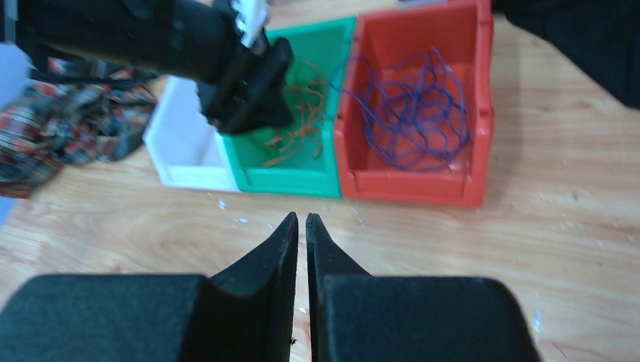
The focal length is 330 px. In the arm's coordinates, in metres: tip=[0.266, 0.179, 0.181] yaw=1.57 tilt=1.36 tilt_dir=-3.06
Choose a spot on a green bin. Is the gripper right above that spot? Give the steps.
Green bin: pixel (305, 175)
Spot straight below the gripper: (383, 281)
Gap right in the image ~ -0.057 m
Gap up in the image ~ 0.097 m
Image right, in the arm's axes = (cos(yaw), sin(yaw)) = (cos(1.57), sin(1.57)) = (0.001, 1.000)
Image up, in the arm's axes = (-sin(yaw), cos(yaw)) = (-1.000, 0.001)
Move = gap right * image right + gap up * image up = -0.057 * (0.001, 1.000) + 0.097 * (-1.000, 0.001) = (-0.097, -0.057) m
New position = tip + move = (0.266, 0.179) + (-0.097, -0.057) = (0.169, 0.122) m
Distance to move = sqrt((-0.097)**2 + (-0.057)**2) = 0.113 m
Lined up (within 0.02 m)? 0.113 >= 0.02, so no
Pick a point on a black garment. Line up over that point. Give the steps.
Black garment: pixel (589, 28)
Spot straight below the gripper: (383, 281)
Gap right in the image ~ 0.217 m
Gap up in the image ~ 0.209 m
Image right, in the arm's axes = (cos(yaw), sin(yaw)) = (cos(1.57), sin(1.57)) = (0.001, 1.000)
Image up, in the arm's axes = (-sin(yaw), cos(yaw)) = (-1.000, 0.001)
Move = gap right * image right + gap up * image up = 0.217 * (0.001, 1.000) + 0.209 * (-1.000, 0.001) = (-0.209, 0.217) m
New position = tip + move = (0.266, 0.179) + (-0.209, 0.217) = (0.057, 0.396) m
Distance to move = sqrt((-0.209)**2 + 0.217**2) = 0.301 m
Lined up before moving (within 0.02 m)? 0.301 >= 0.02, so no
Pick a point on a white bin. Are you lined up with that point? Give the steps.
White bin: pixel (185, 146)
Spot straight below the gripper: (383, 281)
Gap right in the image ~ -0.238 m
Gap up in the image ~ 0.183 m
Image right, in the arm's axes = (cos(yaw), sin(yaw)) = (cos(1.57), sin(1.57)) = (0.001, 1.000)
Image up, in the arm's axes = (-sin(yaw), cos(yaw)) = (-1.000, 0.001)
Move = gap right * image right + gap up * image up = -0.238 * (0.001, 1.000) + 0.183 * (-1.000, 0.001) = (-0.183, -0.238) m
New position = tip + move = (0.266, 0.179) + (-0.183, -0.238) = (0.083, -0.059) m
Distance to move = sqrt((-0.183)**2 + (-0.238)**2) = 0.300 m
Lined up (within 0.02 m)? 0.300 >= 0.02, so no
